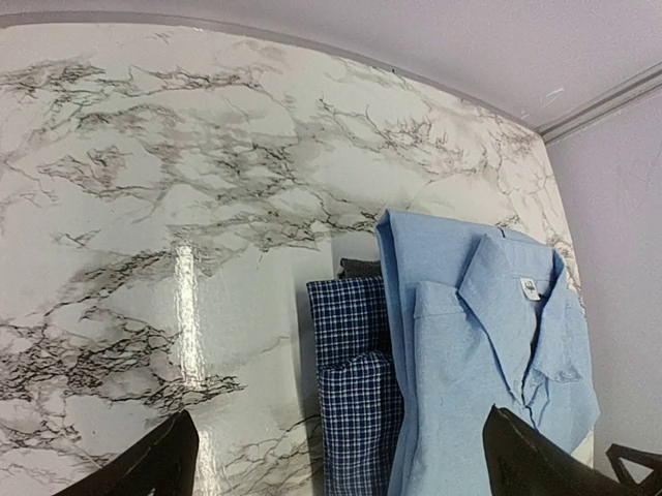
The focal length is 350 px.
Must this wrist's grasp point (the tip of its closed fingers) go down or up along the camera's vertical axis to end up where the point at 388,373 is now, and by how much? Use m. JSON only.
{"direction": "down", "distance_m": 0.022}

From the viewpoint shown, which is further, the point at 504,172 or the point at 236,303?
the point at 504,172

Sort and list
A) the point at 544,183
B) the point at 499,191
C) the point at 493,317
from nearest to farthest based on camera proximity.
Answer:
the point at 493,317
the point at 499,191
the point at 544,183

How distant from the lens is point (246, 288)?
0.798 ft

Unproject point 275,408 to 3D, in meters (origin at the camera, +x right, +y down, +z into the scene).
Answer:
(-0.044, 0.110, 0.231)

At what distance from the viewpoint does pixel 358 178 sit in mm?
315

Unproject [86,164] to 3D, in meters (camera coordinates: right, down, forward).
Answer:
(-0.183, -0.066, 0.204)

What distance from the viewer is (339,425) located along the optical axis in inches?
8.04

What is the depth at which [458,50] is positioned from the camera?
378mm

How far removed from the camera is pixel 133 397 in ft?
0.616

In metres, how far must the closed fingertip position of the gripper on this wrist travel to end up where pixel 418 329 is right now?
0.108

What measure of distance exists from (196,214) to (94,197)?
0.255 feet

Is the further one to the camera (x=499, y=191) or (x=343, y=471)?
(x=499, y=191)

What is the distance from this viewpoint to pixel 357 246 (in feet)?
0.972

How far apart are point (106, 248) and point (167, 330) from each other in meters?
0.070

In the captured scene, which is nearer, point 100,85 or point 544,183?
point 100,85

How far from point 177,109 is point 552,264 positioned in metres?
0.358

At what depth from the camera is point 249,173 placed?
0.870ft

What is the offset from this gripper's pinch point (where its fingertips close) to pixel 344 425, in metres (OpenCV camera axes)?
(0.004, 0.055, 0.111)

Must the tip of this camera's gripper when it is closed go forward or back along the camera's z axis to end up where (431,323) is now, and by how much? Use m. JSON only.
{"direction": "forward", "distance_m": 0.096}

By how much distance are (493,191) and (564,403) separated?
0.274m

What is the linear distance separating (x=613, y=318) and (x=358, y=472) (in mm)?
551

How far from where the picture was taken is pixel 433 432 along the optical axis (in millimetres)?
179

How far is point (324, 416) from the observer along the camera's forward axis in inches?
8.13

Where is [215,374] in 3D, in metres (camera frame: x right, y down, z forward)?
(-0.083, 0.081, 0.218)

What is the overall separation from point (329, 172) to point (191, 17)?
0.219 m

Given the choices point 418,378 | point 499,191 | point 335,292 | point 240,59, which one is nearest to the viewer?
point 418,378
